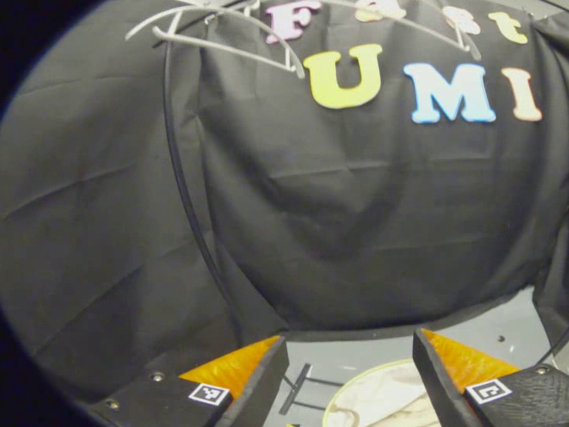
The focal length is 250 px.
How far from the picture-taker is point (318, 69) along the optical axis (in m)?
0.668

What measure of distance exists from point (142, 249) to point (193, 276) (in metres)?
0.276

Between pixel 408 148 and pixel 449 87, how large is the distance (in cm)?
28.3

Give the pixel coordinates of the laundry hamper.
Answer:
(387,418)

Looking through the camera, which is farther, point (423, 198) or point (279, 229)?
point (279, 229)

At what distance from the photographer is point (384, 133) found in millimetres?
664

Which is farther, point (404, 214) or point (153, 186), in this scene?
point (153, 186)

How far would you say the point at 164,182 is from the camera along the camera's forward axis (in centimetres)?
88.4

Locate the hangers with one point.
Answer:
(225, 28)

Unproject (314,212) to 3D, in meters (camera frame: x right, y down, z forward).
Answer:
(0.096, -0.003, 0.792)

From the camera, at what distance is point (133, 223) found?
2.538 ft

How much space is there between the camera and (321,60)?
0.653 metres

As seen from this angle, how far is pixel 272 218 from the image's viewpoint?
0.843 m

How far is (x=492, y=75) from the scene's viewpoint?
0.469 m

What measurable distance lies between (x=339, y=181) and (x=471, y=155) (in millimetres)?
439

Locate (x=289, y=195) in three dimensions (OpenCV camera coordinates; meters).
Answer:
(0.016, -0.065, 0.806)

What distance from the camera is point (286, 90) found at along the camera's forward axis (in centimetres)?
71.8

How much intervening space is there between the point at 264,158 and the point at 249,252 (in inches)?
15.20

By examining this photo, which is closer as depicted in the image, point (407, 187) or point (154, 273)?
point (407, 187)
